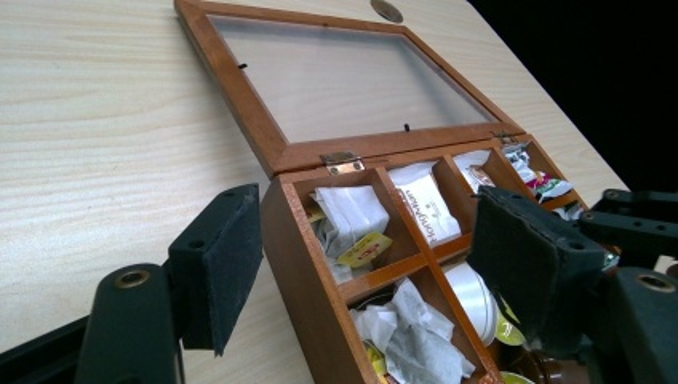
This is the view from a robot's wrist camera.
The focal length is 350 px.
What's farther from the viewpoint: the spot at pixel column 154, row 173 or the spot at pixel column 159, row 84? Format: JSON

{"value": "spot at pixel column 159, row 84"}

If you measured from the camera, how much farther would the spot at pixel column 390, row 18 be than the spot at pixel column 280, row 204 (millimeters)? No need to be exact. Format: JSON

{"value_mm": 269}

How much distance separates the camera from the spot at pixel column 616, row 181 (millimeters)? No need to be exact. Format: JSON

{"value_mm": 476}

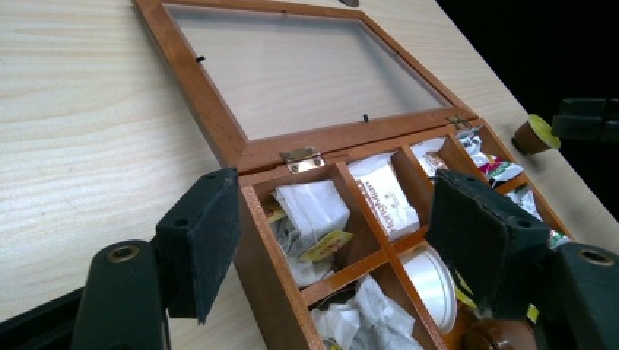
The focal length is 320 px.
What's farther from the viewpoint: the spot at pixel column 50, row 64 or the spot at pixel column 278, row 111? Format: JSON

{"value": "spot at pixel column 278, row 111"}

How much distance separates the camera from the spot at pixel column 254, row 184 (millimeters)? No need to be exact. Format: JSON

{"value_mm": 159}

